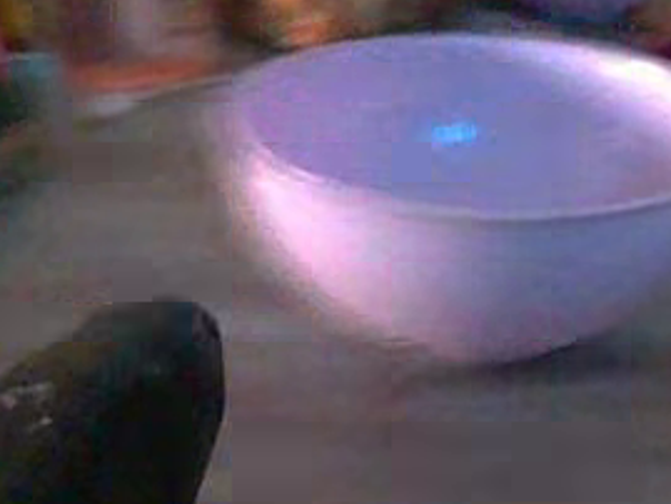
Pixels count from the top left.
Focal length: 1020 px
Question: In this picture, how far from the camera is the lilac bowl near x=487, y=180?
A: 33.2 cm
B: 15.4 cm
Answer: A

Question: What's the depth of the spot at x=88, y=340 in this frame?
A: 8.8 cm
B: 17.3 cm
Answer: A

Question: Need the farther of the spot at x=51, y=215 and the spot at x=472, y=400 from the camera.
A: the spot at x=472, y=400
B: the spot at x=51, y=215
Answer: B

Question: Compare the depth of the spot at x=73, y=140 and the spot at x=345, y=502; which is closer to the camera?
A: the spot at x=73, y=140
B: the spot at x=345, y=502
Answer: B

Question: Could you tell me how far apart the spot at x=73, y=140 and the lilac bowl near x=487, y=180 really are?
A: 19.1 cm
B: 13.4 cm
Answer: A

Question: Please give distance of the spot at x=472, y=400 from the spot at x=298, y=370.
A: 2.6 cm
B: 1.4 cm
C: 9.5 cm
D: 5.0 cm
Answer: D

